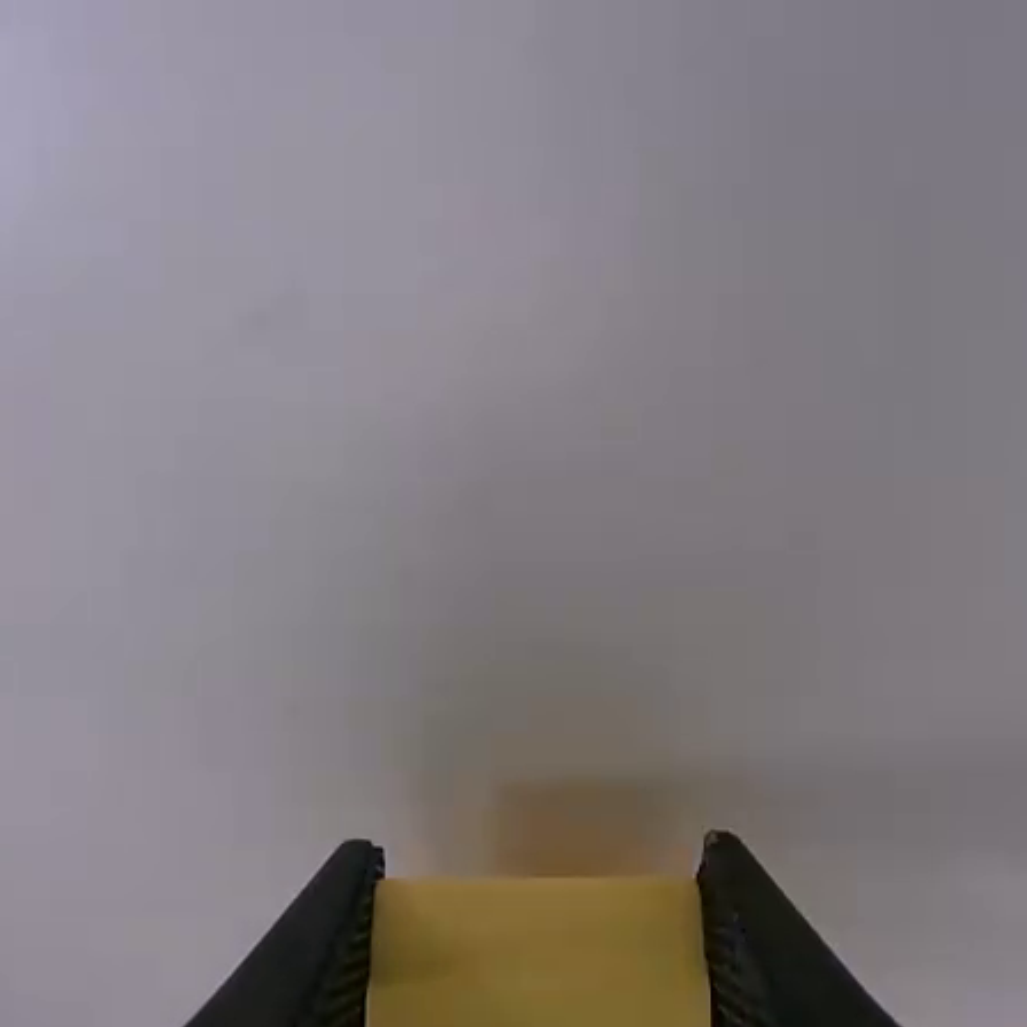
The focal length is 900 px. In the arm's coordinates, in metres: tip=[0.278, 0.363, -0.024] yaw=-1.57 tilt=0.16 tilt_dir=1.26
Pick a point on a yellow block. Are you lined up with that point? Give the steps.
Yellow block: pixel (537, 984)
Going straight down, the gripper lands at: (536, 890)
Gap right in the image ~ 0.002 m
Gap up in the image ~ 0.000 m
Image right, in the arm's axes = (cos(yaw), sin(yaw)) = (cos(-1.57), sin(-1.57)) = (0.001, -1.000)
Image up, in the arm's axes = (-sin(yaw), cos(yaw)) = (1.000, 0.001)
Move = gap right * image right + gap up * image up = 0.002 * (0.001, -1.000) + 0.000 * (1.000, 0.001) = (0.000, -0.002) m
Target = tip + move = (0.278, 0.363) + (0.000, -0.002) = (0.278, 0.361) m
Length of the move = sqrt(0.000**2 + (-0.002)**2) = 0.002 m
Lined up (within 0.02 m)? 0.002 < 0.02, so yes
